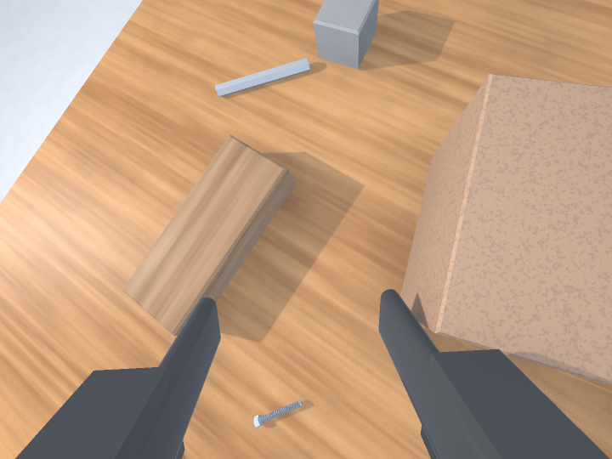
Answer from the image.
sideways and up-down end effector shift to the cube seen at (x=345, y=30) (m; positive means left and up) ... [-0.026, 0.120]
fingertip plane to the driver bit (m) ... 0.099
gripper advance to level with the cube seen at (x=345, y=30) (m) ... 0.074
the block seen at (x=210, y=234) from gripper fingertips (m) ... 0.064
